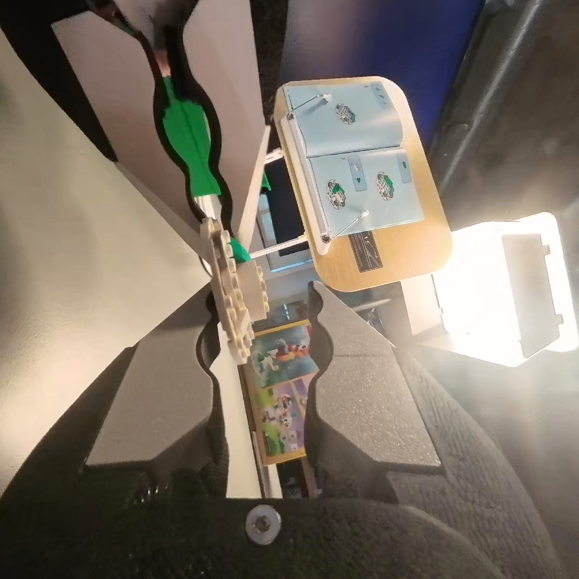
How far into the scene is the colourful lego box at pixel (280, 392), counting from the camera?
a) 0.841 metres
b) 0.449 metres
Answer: b
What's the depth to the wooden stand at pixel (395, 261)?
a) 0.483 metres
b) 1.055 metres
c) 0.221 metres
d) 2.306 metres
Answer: a
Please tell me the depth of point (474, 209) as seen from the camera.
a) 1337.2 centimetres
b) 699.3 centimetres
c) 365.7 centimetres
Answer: c
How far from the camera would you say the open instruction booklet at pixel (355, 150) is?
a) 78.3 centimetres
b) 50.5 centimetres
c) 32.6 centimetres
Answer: b
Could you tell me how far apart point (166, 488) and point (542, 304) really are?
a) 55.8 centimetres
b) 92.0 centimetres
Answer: a
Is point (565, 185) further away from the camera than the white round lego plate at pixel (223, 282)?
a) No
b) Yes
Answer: b
